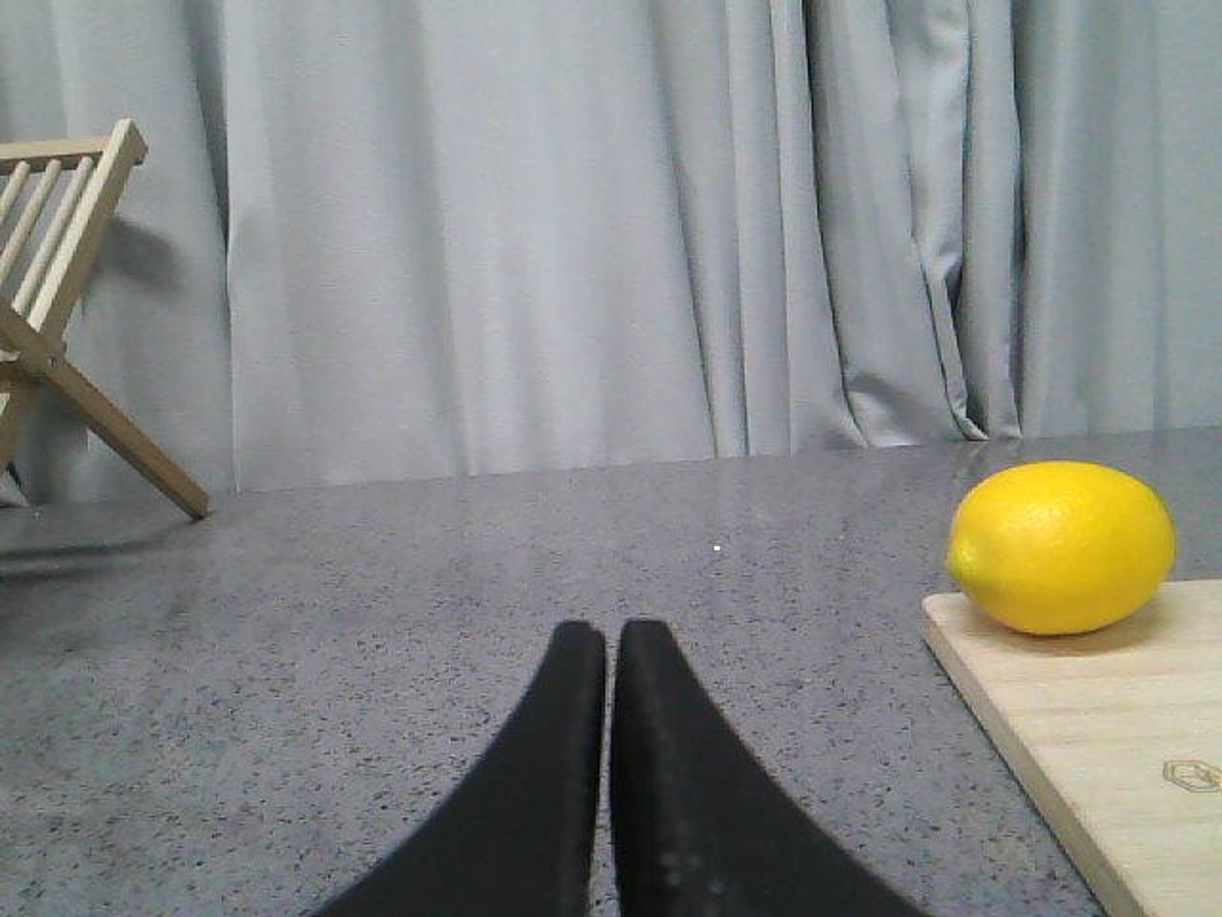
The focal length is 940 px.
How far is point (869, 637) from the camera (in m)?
0.414
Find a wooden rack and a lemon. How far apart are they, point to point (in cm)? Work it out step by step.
Wooden rack: at (67, 308), depth ≈ 55.3 cm
Lemon: at (1064, 547), depth ≈ 33.4 cm
Offset across the image ≈ 48.8 cm
Depth offset = 55.3 - 33.4 = 21.9 cm
Total distance = √(offset across the image² + depth offset²) = √(48.8² + 21.9²) = 53.5 cm
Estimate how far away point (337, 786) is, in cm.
33.6
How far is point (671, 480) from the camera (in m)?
0.682
